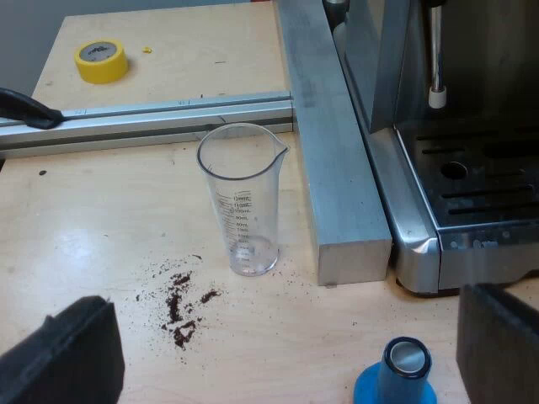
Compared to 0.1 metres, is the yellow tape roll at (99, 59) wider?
No.

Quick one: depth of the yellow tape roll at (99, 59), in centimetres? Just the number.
57.1

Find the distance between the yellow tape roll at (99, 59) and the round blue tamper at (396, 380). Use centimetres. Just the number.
47.4

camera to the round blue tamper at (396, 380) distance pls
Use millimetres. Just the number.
272

